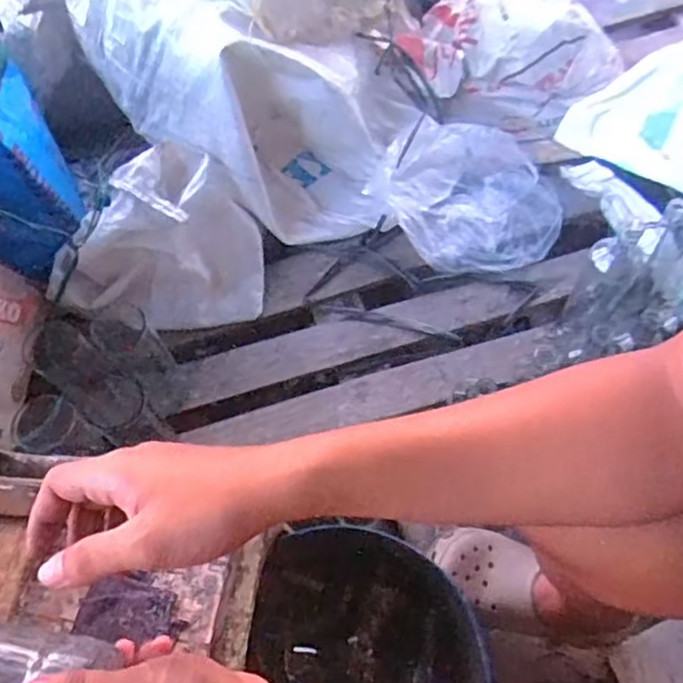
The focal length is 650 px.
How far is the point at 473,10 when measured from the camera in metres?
1.158

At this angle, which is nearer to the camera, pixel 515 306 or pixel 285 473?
pixel 285 473

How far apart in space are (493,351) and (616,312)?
20.1 centimetres

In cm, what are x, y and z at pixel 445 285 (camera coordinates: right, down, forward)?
(17.7, -9.5, 108.3)

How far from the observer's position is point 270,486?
34.8 centimetres

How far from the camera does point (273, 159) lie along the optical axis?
1.297 meters

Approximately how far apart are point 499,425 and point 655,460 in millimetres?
92

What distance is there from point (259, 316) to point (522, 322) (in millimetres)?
441

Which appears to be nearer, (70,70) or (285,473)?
(285,473)

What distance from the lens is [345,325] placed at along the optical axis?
1070 mm

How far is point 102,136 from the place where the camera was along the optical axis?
131.8 cm

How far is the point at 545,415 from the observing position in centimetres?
36.5

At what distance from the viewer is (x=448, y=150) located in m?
1.163

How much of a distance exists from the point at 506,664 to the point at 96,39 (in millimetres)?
1247

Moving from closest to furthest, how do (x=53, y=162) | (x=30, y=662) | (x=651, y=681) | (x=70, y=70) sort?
(x=30, y=662)
(x=651, y=681)
(x=53, y=162)
(x=70, y=70)

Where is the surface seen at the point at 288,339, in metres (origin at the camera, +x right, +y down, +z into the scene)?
(-0.086, -0.003, 1.063)

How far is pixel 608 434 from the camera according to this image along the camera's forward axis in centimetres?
36.1

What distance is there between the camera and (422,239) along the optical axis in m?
1.102

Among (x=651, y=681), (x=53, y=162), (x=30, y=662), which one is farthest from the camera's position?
(x=53, y=162)

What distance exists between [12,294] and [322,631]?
651mm

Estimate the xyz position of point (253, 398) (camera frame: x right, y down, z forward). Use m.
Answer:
(-0.137, 0.089, 1.026)

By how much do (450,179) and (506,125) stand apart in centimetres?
18.5

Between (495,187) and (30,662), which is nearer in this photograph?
(30,662)
